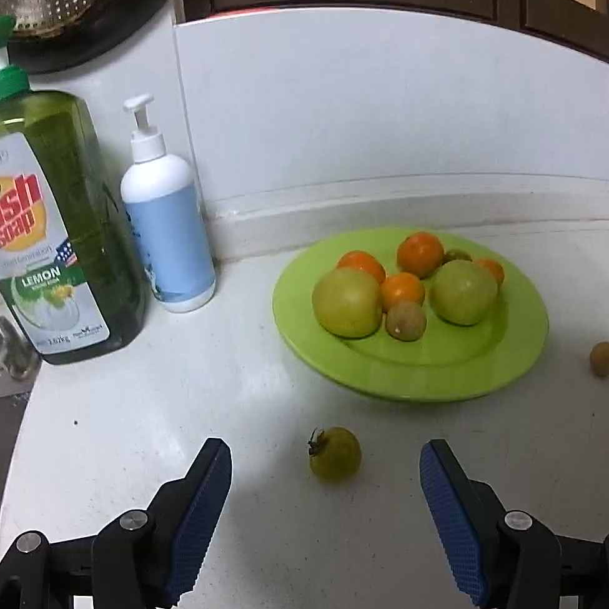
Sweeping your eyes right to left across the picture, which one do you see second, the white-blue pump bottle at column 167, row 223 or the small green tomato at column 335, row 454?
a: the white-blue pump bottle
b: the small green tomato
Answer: a
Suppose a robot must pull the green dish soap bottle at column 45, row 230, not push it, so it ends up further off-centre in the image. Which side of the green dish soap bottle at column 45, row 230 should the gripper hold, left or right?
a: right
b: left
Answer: b
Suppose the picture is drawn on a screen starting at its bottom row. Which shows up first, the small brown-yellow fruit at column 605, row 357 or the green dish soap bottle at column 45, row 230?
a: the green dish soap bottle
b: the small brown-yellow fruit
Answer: b
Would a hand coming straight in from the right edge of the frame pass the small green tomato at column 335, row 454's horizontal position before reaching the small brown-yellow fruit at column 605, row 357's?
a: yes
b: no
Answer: b
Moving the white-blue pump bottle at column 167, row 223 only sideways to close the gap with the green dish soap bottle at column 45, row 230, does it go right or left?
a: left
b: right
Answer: a
